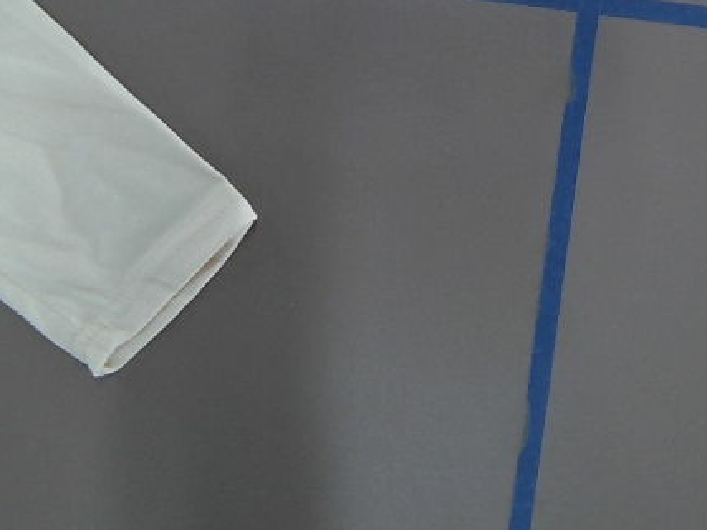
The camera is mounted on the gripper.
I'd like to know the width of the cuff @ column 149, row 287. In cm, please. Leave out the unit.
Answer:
2.7
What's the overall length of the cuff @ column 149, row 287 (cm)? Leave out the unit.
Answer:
9.8
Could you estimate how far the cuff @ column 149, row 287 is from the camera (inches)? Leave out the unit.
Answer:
13.0
